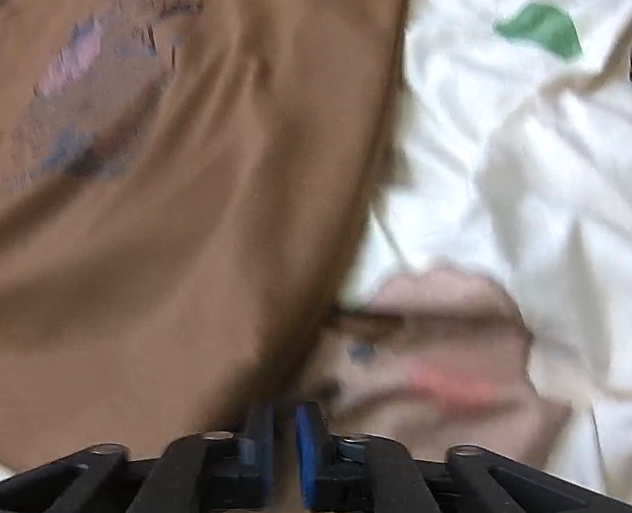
Is the spot at 176,180 at a shallower depth than the spot at 496,134?
=> No
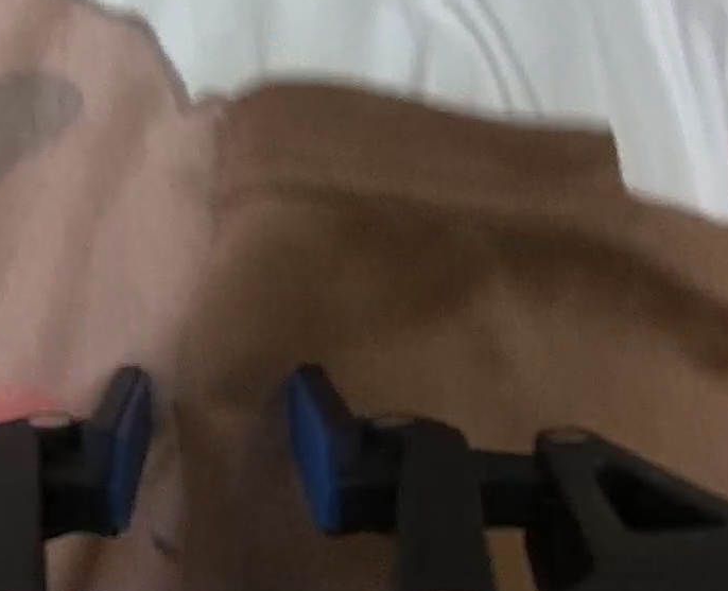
Is the spot at 426,559 at a shallower depth than the spot at 724,52?
=> Yes
